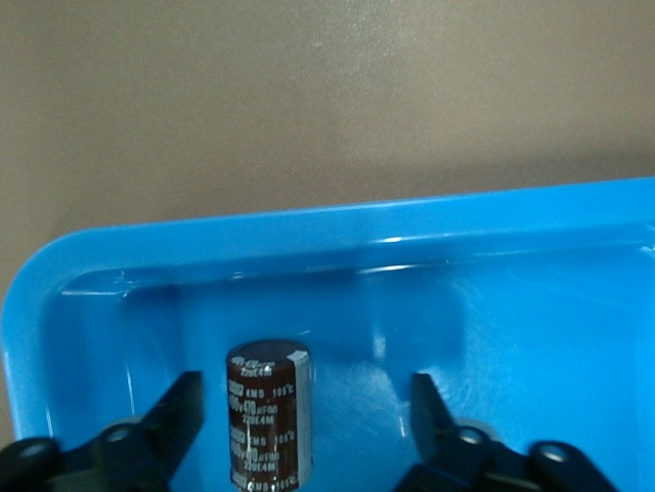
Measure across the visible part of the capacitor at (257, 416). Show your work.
Real span ≈ 2.8 cm
Opposite edges: (228, 417), (310, 415)
Span in the image = √((310 - 228)² + (417 - 415)²) = 82 px
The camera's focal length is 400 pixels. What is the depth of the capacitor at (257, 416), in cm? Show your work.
Distance = focal length · real span / span in the image = 400 · 2.8 / 82 = 13.7 cm
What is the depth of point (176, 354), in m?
0.158
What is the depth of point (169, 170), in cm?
15.3
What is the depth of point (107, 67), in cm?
15.0
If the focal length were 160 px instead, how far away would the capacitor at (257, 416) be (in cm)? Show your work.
Distance = focal length · real span / span in the image = 160 · 2.8 / 82 = 5.5 cm
